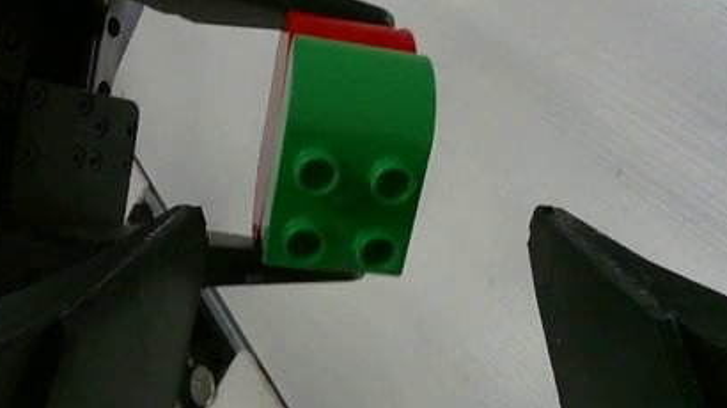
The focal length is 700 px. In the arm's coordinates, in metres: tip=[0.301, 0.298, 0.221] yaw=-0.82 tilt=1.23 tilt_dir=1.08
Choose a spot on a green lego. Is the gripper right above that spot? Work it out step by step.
Green lego: pixel (360, 103)
Where the gripper would land: (364, 220)
Gap right in the picture ~ 0.007 m
Gap up in the picture ~ 0.024 m
Picture right, in the arm's axes = (cos(yaw), sin(yaw)) = (cos(-0.82), sin(-0.82)) = (0.682, -0.731)
Picture up, in the arm's axes = (-sin(yaw), cos(yaw)) = (0.731, 0.682)
Move = gap right * picture right + gap up * picture up = 0.007 * (0.682, -0.731) + 0.024 * (0.731, 0.682) = (0.022, 0.011) m
Goal = tip + move = (0.301, 0.298) + (0.022, 0.011) = (0.323, 0.309) m
Length of the move = sqrt(0.022**2 + 0.011**2) = 0.025 m
Lined up (within 0.02 m)? 0.025 >= 0.02, so no
